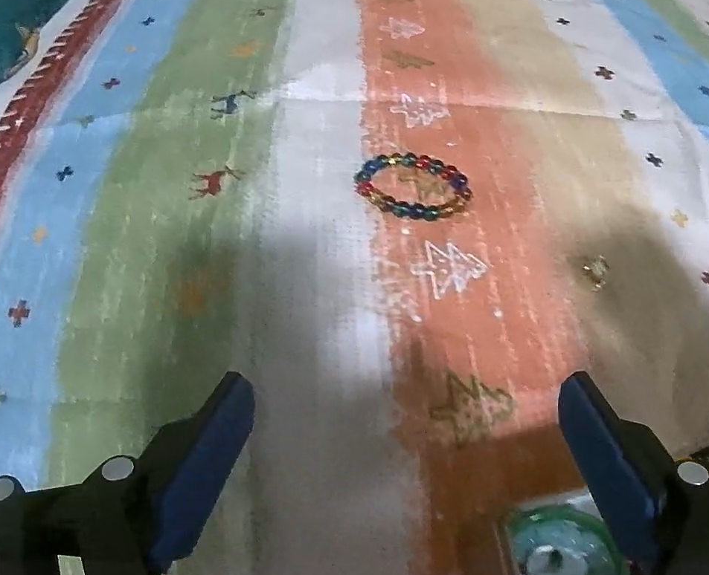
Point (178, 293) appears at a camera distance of 24.3 cm.
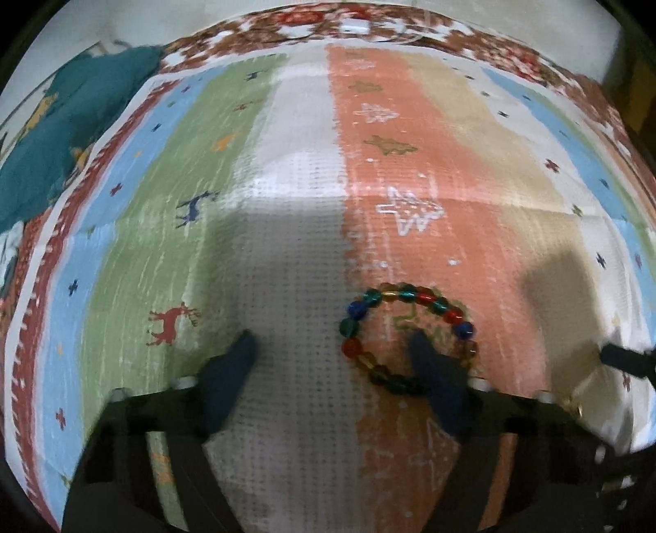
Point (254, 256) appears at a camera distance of 13.4 cm.
